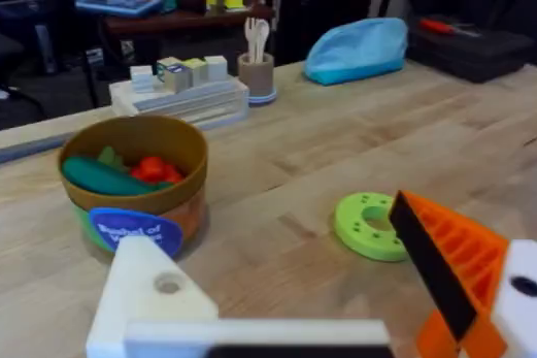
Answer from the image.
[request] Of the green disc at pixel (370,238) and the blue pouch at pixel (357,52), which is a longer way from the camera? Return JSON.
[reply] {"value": "blue pouch"}
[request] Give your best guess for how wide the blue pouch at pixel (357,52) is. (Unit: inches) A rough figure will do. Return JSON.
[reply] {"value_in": 4}
